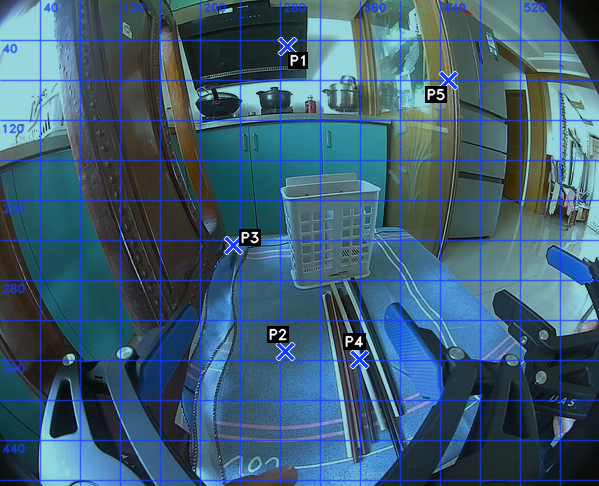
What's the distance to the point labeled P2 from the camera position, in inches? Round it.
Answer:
approx. 10 inches
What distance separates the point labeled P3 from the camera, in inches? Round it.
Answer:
approx. 56 inches
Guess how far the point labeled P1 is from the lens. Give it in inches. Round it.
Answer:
approx. 47 inches
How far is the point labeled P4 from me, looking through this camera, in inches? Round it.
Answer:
approx. 9 inches
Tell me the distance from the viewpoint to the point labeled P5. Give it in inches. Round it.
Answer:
approx. 22 inches
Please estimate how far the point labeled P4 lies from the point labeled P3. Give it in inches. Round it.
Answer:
approx. 50 inches
